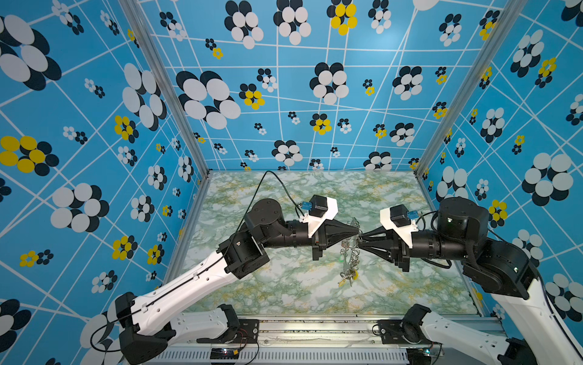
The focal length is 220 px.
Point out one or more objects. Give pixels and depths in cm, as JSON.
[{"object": "aluminium base rail", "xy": [285, 341], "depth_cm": 73.3}]
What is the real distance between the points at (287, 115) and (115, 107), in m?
0.613
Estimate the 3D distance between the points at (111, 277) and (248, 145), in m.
0.742
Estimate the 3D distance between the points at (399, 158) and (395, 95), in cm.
36.4
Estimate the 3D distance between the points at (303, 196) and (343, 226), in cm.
65.9
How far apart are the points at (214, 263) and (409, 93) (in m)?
0.966
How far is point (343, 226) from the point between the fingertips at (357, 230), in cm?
3.6
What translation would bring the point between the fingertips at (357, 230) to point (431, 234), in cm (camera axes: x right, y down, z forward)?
13.6, 0.1, -3.5
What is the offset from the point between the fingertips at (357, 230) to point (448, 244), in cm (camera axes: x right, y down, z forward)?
15.8, 1.7, -5.4
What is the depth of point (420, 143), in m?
1.110
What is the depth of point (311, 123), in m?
1.051
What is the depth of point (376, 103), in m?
0.963
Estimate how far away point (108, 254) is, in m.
0.664
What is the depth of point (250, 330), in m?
0.749
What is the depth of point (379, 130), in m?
1.074
